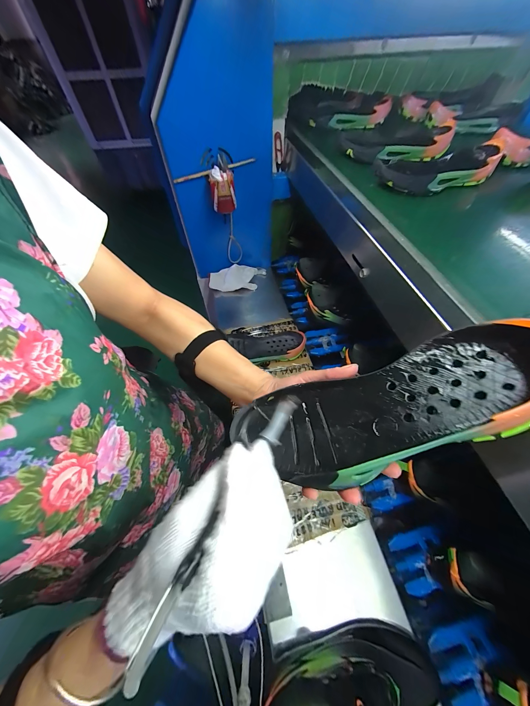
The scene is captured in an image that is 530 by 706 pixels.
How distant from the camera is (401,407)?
0.711ft

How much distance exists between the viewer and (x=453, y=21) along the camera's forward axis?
21.34 inches

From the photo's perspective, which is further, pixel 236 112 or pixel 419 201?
pixel 236 112

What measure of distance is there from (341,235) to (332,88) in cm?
45.3

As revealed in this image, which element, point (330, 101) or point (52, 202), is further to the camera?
point (330, 101)

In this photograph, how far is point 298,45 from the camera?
54.8 centimetres

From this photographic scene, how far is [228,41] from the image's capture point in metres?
0.539

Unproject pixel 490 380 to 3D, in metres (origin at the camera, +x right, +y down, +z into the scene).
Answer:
(0.178, 0.022, 0.194)

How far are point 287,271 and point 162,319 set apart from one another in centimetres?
77.0

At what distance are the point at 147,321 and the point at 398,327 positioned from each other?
14.94 inches

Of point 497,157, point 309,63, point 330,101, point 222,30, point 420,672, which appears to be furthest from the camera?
point 330,101

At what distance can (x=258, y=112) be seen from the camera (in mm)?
623

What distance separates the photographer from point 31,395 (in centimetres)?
14.9

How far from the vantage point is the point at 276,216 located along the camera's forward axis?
897 millimetres

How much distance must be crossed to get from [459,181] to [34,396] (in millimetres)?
725

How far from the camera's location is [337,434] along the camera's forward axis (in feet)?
0.779

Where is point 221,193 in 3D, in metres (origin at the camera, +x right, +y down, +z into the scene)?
(-0.117, -0.428, 0.663)

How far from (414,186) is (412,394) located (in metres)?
0.456

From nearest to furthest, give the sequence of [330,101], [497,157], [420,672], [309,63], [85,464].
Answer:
[85,464] < [420,672] < [497,157] < [309,63] < [330,101]

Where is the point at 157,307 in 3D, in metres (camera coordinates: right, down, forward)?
(-0.148, -0.063, 0.341)

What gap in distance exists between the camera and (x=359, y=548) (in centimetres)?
48.1

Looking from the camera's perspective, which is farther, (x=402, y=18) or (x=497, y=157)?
(x=402, y=18)

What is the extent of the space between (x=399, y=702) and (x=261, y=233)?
3.569 ft
